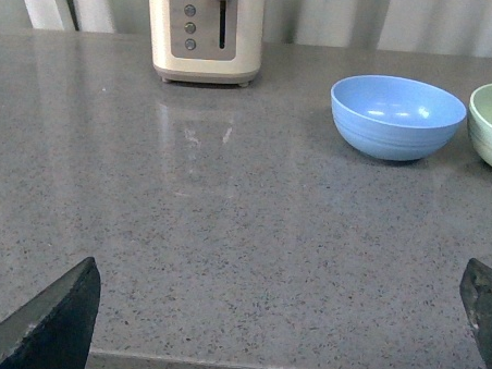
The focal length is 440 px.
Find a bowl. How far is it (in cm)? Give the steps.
Location: (372, 121)
Edges: (332, 111), (457, 125)
Apparent size = √((457 − 332)² + (125 − 111)²) = 126 px
Actual size ≈ 11.4 cm
Distance from the camera = focal length × actual size / apparent size = 440 × 11.4 / 126 = 39.8 cm
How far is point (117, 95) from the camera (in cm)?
57.2
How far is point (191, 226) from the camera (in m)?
0.341
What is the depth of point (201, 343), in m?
0.251
